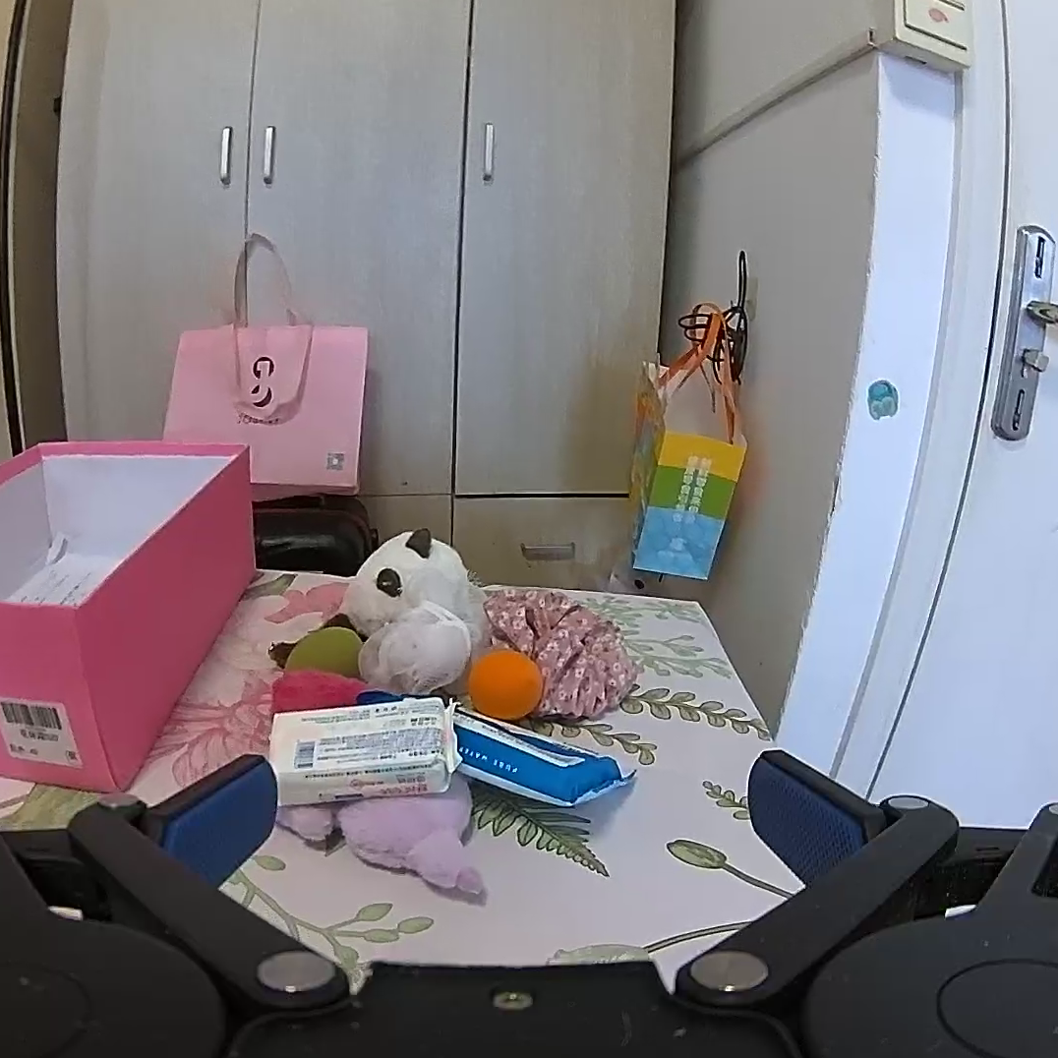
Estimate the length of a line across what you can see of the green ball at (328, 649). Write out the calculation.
Actual span ≈ 3.8 cm
Endpoints: (295, 646), (359, 653)
Span in pixels = √((359 − 295)² + (653 − 646)²) = 64 px
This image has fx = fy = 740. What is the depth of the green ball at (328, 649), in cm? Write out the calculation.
Depth = focal length × actual span / span in pixels = 740 × 3.8 / 64 = 43.9 cm
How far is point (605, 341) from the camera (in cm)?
119.3
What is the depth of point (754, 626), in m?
0.83
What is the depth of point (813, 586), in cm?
68.8
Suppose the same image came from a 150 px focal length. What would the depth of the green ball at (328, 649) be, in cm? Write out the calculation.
Depth = focal length × actual span / span in pixels = 150 × 3.8 / 64 = 8.9 cm
